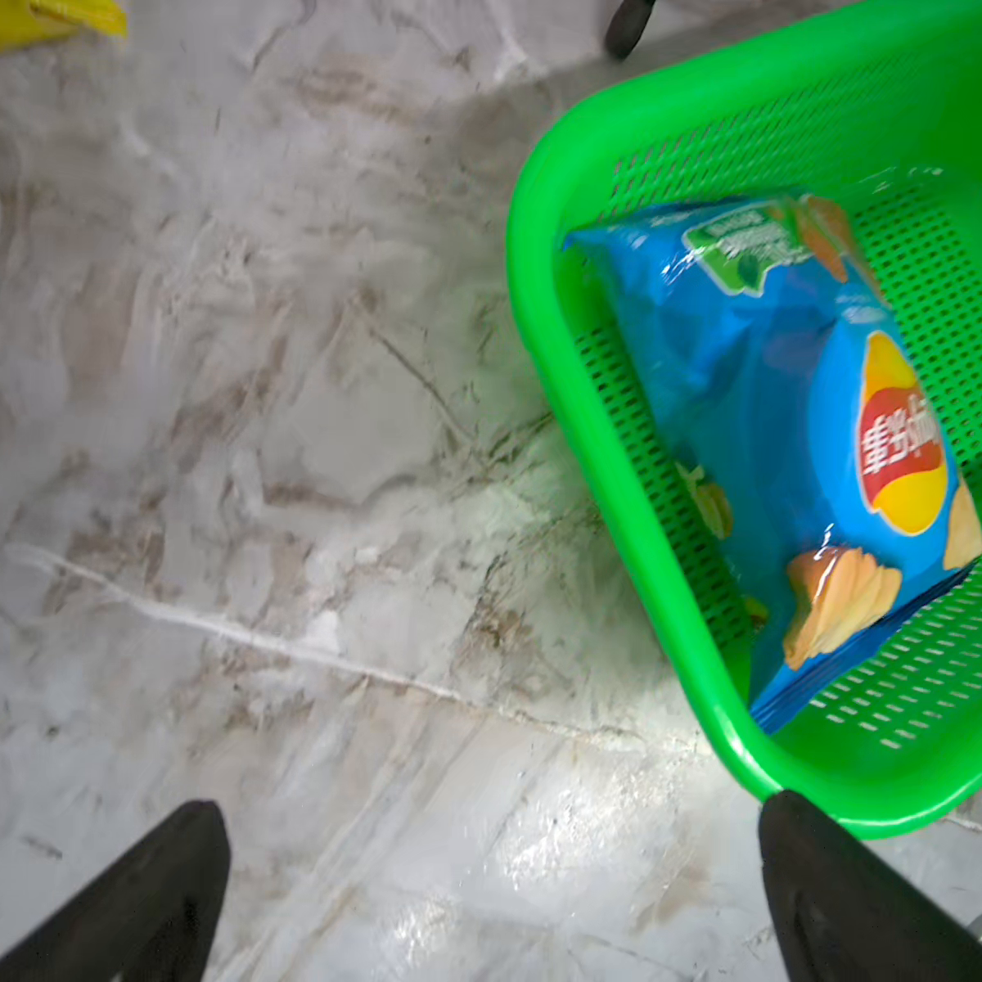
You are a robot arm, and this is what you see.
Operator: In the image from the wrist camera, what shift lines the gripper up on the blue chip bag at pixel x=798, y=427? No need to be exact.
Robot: I'd say 11 centimeters right and 2 centimeters up.
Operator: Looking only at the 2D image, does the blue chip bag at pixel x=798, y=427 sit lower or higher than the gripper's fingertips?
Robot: In the 2D image, the blue chip bag at pixel x=798, y=427 appears higher than the gripper's fingertips.
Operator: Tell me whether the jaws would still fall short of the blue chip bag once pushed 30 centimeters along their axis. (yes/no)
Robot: No
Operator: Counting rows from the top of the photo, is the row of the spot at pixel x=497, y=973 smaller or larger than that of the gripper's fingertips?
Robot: The row number is larger for the spot at pixel x=497, y=973.
